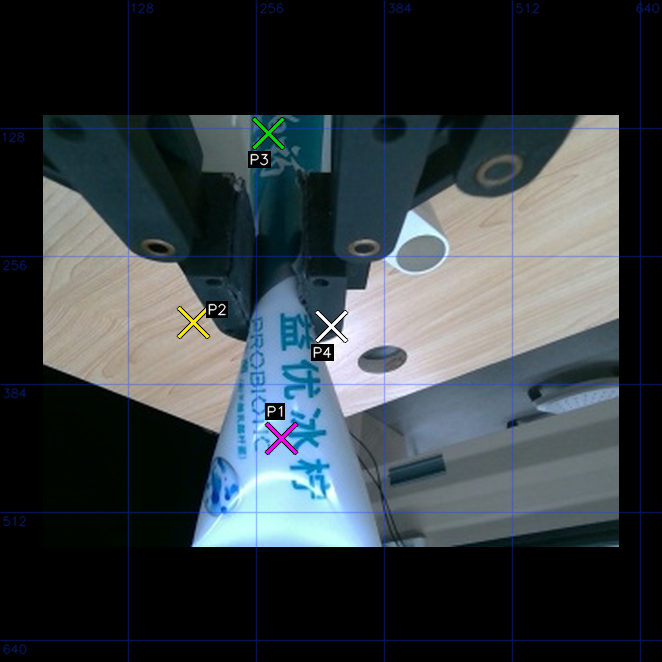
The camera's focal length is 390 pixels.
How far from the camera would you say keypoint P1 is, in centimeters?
Approx. 7.8 cm.

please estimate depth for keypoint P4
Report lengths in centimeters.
Approx. 9.7 cm.

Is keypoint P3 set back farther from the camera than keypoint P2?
Nope.

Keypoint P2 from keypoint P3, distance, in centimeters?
Approx. 25.1 cm.

